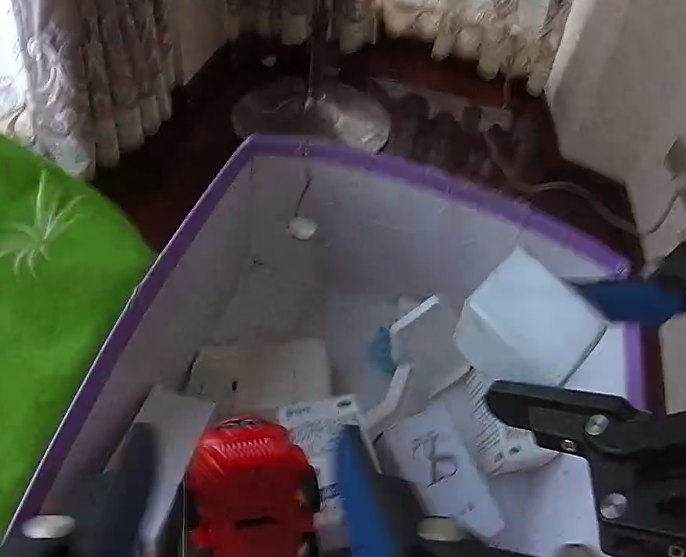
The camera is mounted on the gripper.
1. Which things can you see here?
Storage bin, small boxes, red toy car, curtains, green fabric, gripper parts
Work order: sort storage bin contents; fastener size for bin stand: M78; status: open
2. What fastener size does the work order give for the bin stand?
M78
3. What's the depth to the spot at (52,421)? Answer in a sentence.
The spot at (52,421) is at a depth of 0.165m.
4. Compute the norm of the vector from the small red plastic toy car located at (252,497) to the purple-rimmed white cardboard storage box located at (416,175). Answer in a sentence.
Going straight from the small red plastic toy car located at (252,497) to the purple-rimmed white cardboard storage box located at (416,175) covers 0.213m.
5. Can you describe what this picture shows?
Dark gripper parts reach over an open, pale bin with a purple rim that holds a red toy car and several small boxes, with green fabric and curtains nearby.
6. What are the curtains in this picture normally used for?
They are used to cover a window for privacy and to block light.
